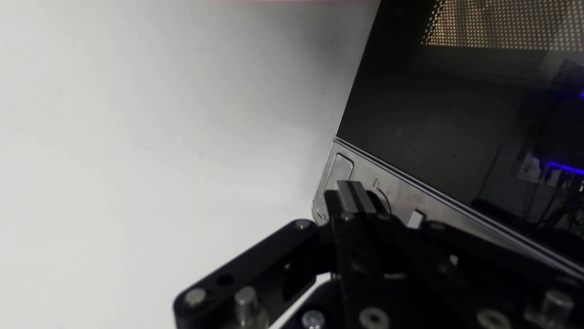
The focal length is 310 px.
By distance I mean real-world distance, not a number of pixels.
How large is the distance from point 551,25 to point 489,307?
14.6 cm

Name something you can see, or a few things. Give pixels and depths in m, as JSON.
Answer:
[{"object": "control strip", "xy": [402, 196], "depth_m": 0.204}]

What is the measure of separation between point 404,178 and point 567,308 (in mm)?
128

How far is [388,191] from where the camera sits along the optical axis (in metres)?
0.21

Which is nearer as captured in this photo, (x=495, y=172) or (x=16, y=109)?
(x=495, y=172)

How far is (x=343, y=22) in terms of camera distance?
0.843ft

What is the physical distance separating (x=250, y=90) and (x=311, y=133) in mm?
69

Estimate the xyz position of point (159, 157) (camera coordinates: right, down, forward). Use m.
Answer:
(-0.098, -0.005, 0.241)

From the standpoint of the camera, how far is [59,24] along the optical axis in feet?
0.63

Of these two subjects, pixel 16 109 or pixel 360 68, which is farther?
pixel 360 68

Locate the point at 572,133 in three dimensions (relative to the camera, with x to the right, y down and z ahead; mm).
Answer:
(122, -13, 133)

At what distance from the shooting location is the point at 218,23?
22.3cm

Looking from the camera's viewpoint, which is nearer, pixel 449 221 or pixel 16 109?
pixel 449 221

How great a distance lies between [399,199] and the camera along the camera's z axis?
205 millimetres

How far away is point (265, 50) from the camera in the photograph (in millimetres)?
242

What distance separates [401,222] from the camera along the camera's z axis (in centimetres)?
12.6

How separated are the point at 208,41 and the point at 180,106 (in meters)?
0.05

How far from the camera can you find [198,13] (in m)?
0.22
